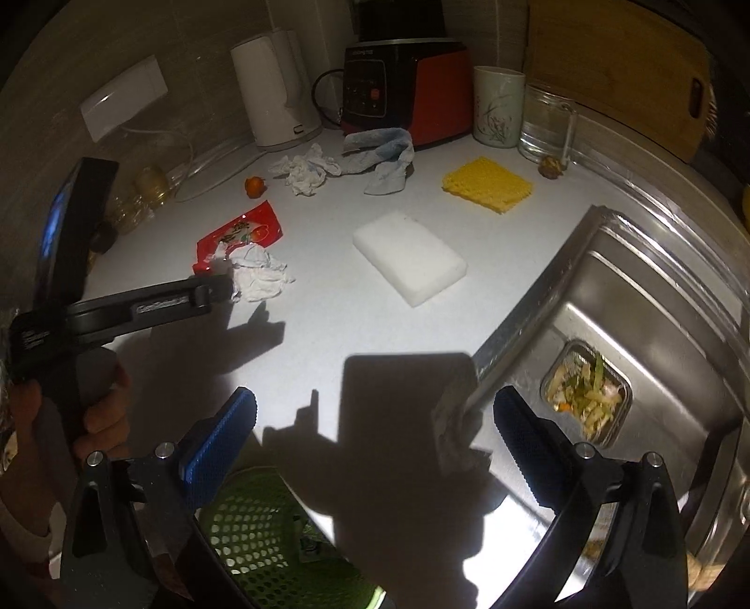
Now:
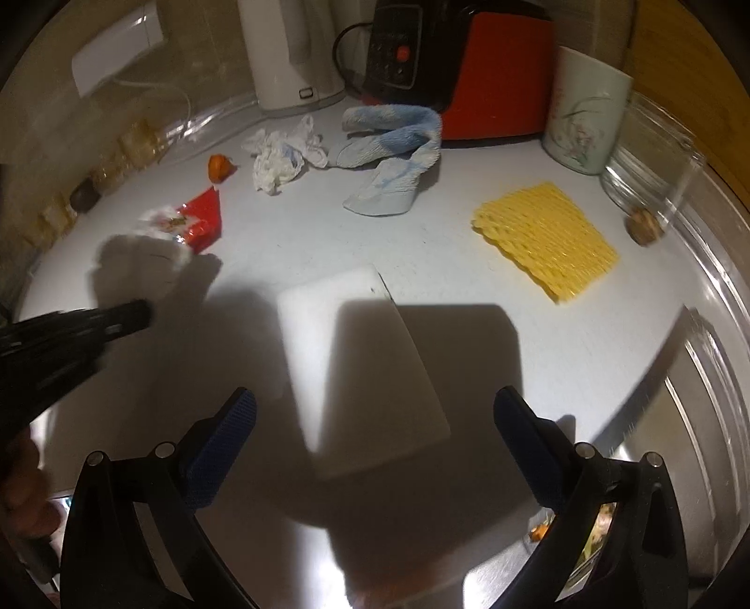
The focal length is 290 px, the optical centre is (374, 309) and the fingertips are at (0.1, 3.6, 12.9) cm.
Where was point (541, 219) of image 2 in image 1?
[482, 175]
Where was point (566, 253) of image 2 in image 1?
[501, 189]
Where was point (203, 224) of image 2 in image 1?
[264, 226]
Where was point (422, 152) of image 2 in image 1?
[405, 153]
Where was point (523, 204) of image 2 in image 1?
[469, 170]
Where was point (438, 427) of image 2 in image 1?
[459, 261]
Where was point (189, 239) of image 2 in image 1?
[257, 239]
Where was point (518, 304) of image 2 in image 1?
[478, 218]
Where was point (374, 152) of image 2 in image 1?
[373, 159]
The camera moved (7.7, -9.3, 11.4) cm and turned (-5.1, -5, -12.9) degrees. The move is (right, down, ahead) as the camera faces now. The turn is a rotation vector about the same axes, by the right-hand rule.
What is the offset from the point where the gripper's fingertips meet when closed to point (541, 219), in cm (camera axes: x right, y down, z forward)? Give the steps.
In image 1: (482, 175)
Lens distortion: too large to triangulate
Depth: about 17.8 cm
Right of the camera: about 12.1 cm
Down from the camera: about -6.6 cm
From the fingertips = (right, down, depth) - fingertips = (12.1, -6.6, 17.8) - (0.1, 3.6, 12.9) = (12.0, -10.2, 4.9) cm
If I closed now, would that point be between the fingertips? no
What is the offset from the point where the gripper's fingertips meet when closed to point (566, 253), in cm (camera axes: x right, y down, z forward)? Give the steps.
In image 1: (501, 189)
Lens distortion: too large to triangulate
Depth: about 16.2 cm
Right of the camera: about 12.9 cm
Down from the camera: about -3.8 cm
From the fingertips = (right, down, depth) - fingertips = (12.9, -3.8, 16.2) - (0.1, 3.6, 12.9) = (12.8, -7.4, 3.3) cm
If I closed now, would that point be between the fingertips? no
